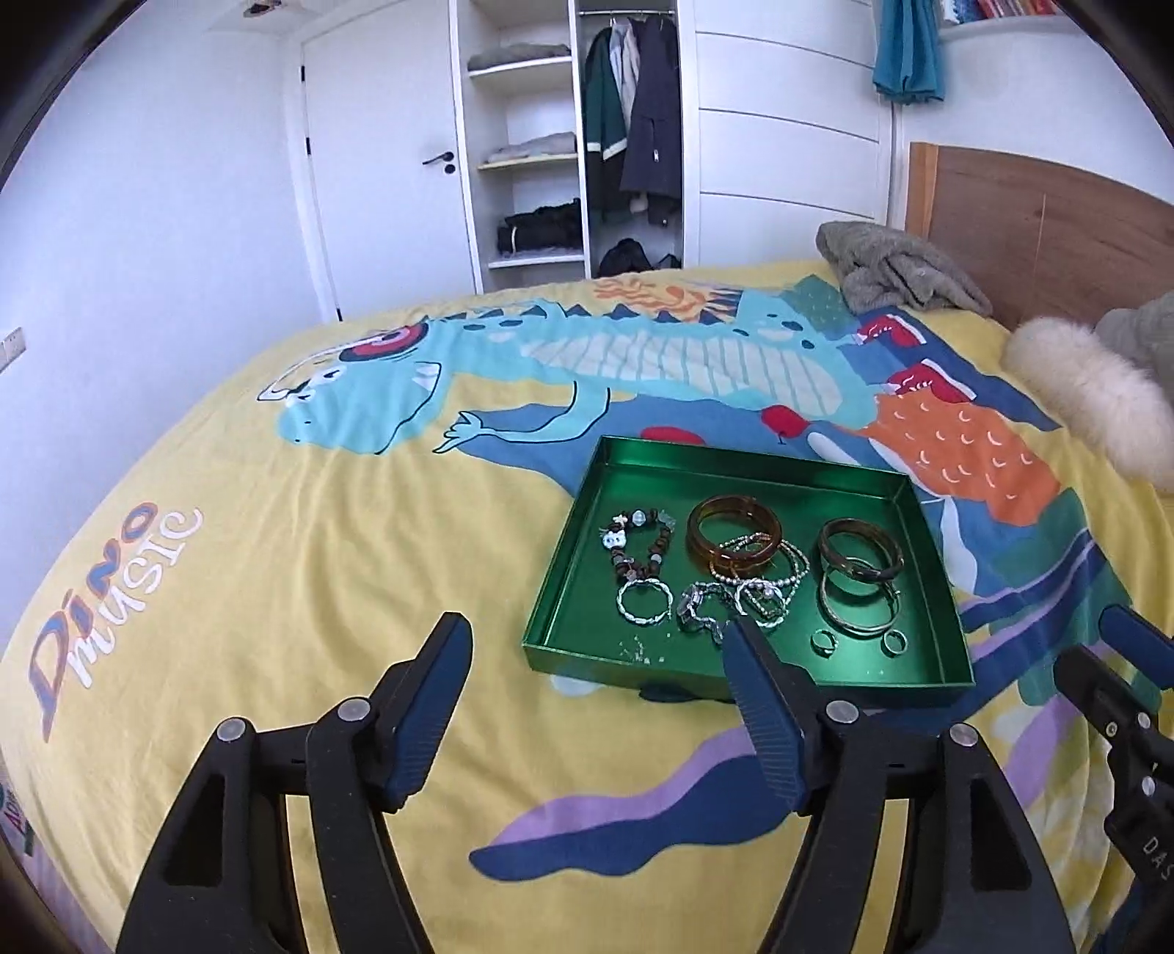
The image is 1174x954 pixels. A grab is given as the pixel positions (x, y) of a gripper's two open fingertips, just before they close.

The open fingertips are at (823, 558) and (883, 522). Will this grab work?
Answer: No

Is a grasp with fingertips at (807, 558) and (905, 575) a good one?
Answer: Yes

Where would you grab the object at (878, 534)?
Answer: [[813, 530], [903, 580]]

